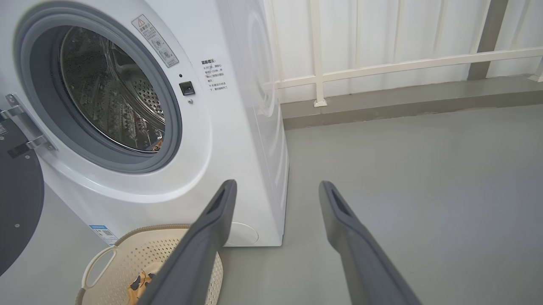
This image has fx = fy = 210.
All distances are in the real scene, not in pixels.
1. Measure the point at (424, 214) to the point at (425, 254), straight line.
116 millimetres
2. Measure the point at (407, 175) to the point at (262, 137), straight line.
510 millimetres
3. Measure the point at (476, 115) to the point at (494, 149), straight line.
252 millimetres
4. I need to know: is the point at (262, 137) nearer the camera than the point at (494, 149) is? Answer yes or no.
Yes
